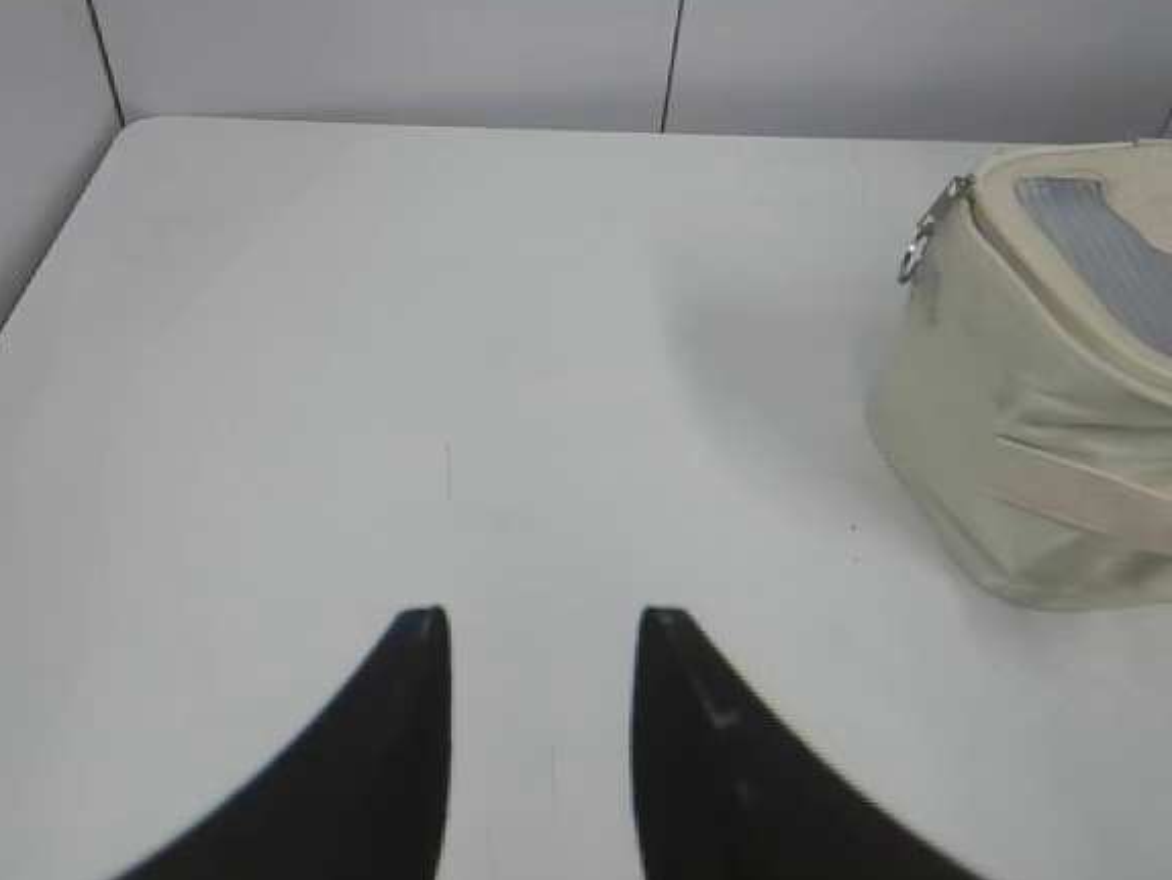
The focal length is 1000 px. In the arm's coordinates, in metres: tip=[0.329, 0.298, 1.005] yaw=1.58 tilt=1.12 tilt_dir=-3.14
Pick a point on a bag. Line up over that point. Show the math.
Bag: at (1028, 397)
Where the gripper would land: below the picture
Error right in the picture ≈ 0.189 m
Error up in the picture ≈ 0.206 m
Picture right, in the arm's axes = (cos(yaw), sin(yaw)) = (cos(1.58), sin(1.58)) = (-0.009, 1.000)
Picture up, in the arm's axes = (-sin(yaw), cos(yaw)) = (-1.000, -0.009)
Move = error right · picture right + error up · picture up = 0.189 · (-0.009, 1.000) + 0.206 · (-1.000, -0.009) = (-0.208, 0.187) m
New position = tip + move = (0.329, 0.298) + (-0.208, 0.187) = (0.121, 0.485) m
Distance to move = √((-0.208)² + 0.187²) = 0.280 m
Lined up before moving (within 0.02 m)? 0.280 ≥ 0.02, so no
